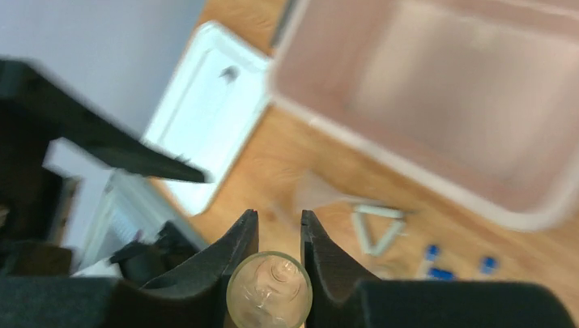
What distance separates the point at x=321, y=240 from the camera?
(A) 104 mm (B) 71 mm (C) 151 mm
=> (A)
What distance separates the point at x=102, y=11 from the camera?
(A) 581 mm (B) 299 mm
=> (A)
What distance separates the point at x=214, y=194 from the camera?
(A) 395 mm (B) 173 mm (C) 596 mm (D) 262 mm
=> (C)
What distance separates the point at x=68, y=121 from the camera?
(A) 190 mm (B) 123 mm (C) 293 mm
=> (A)
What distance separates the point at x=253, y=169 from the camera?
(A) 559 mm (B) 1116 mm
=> (A)
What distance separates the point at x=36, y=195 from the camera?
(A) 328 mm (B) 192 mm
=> (B)
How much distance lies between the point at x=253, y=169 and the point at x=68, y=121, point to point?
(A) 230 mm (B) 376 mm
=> (B)
